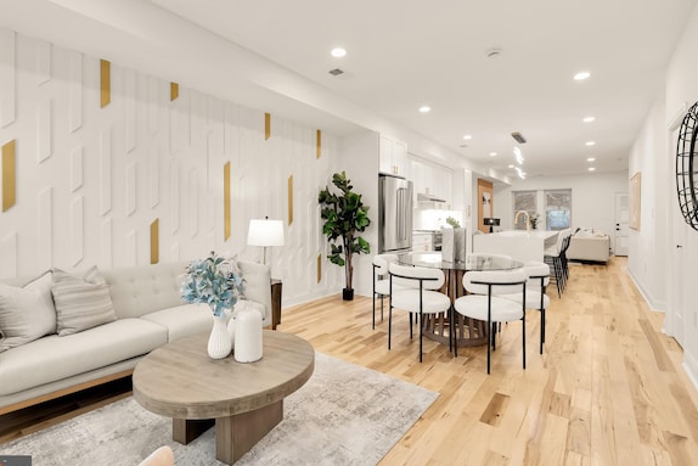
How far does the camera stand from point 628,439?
83.0 inches

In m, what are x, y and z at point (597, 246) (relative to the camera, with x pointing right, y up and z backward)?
(6.38, -0.33, -9.56)

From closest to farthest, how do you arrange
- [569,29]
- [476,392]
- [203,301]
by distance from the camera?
1. [203,301]
2. [476,392]
3. [569,29]

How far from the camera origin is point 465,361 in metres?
3.19

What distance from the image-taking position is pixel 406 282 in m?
3.88

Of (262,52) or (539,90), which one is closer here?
(262,52)

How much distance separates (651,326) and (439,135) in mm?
4374

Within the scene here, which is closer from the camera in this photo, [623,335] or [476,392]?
[476,392]

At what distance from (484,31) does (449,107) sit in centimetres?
220

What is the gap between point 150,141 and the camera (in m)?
3.40

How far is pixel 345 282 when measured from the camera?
5.83 m

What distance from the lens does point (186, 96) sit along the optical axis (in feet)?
12.1

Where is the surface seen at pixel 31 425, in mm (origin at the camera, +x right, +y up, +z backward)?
(-1906, -1148, -2133)

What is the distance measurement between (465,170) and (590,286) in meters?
3.86

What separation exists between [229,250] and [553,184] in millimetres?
12429

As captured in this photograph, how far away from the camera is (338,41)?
3.36m

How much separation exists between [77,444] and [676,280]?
4.94m

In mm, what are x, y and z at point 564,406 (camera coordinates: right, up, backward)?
(1410, -1137, -2457)

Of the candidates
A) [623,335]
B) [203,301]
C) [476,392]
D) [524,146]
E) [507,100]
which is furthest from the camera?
[524,146]

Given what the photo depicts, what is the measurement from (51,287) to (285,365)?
185cm

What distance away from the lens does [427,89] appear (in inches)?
181

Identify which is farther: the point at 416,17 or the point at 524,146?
the point at 524,146

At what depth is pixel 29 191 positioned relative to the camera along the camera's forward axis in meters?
2.65
